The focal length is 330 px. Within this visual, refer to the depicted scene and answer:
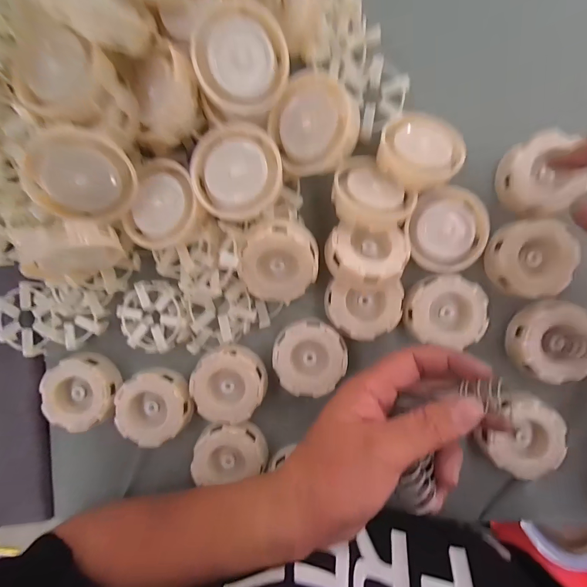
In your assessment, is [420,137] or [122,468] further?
[122,468]

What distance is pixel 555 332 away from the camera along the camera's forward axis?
0.267 m

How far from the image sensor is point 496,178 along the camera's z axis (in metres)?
0.277

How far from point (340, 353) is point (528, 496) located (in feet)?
0.670

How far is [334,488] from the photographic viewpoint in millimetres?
177

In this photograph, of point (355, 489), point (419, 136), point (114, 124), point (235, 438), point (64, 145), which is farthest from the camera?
point (235, 438)

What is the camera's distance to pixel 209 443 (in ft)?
0.904

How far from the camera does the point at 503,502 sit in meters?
0.283

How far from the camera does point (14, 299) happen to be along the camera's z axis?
11.04 inches

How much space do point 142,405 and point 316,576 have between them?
0.182 m

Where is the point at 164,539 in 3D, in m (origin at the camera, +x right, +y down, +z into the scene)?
(-0.092, 0.176, 0.236)

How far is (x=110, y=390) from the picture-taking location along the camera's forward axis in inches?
11.29

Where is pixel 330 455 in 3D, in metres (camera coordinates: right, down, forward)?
(0.020, 0.089, 0.180)

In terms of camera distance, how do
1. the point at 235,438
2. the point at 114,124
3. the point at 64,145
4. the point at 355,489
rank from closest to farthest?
1. the point at 355,489
2. the point at 64,145
3. the point at 114,124
4. the point at 235,438

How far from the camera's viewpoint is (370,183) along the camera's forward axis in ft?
0.832

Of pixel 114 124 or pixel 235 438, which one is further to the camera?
pixel 235 438

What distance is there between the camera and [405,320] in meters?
0.281

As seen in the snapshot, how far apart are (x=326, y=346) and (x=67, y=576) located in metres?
0.253

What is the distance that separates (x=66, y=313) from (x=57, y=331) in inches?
0.91

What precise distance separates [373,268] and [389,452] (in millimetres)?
123

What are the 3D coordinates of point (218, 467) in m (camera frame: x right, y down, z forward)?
(-0.065, 0.149, 0.282)

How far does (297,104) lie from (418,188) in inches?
4.26
